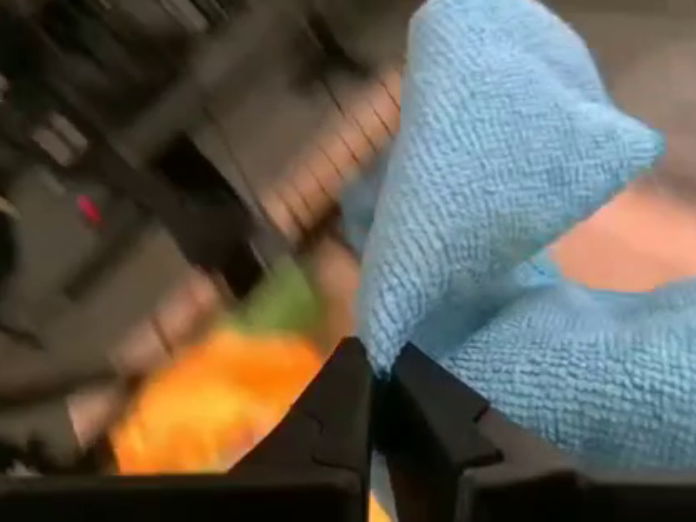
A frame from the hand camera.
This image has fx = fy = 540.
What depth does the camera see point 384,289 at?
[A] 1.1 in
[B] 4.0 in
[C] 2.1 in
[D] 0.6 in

[B] 4.0 in

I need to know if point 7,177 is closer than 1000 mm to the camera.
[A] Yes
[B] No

[B] No

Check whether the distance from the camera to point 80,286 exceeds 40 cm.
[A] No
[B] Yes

[B] Yes

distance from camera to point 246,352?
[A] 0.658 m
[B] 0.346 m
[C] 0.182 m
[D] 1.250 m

[A] 0.658 m

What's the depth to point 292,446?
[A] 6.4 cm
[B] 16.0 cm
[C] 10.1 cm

[A] 6.4 cm

